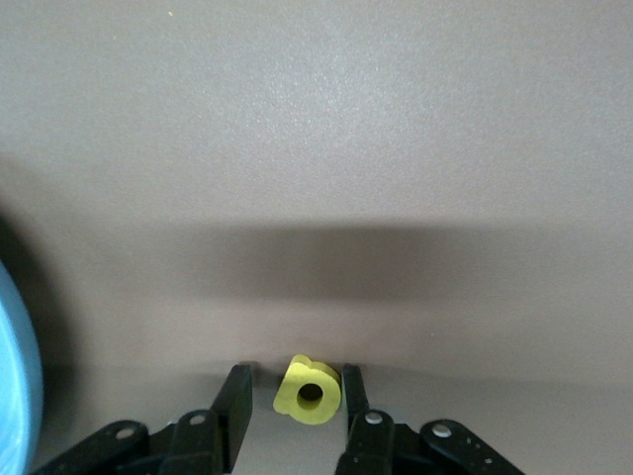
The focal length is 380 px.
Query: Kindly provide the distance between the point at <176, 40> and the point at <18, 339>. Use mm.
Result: Straight line: 120 millimetres.
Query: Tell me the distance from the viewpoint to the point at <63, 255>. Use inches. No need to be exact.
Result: It's 6 inches away.
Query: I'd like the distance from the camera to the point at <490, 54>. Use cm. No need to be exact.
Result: The camera is 13 centimetres from the point at <490, 54>.
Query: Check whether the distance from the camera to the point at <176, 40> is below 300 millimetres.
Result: yes
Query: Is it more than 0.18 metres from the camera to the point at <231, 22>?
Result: no
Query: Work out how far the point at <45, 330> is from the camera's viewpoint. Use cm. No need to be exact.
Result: Depth: 16 centimetres.
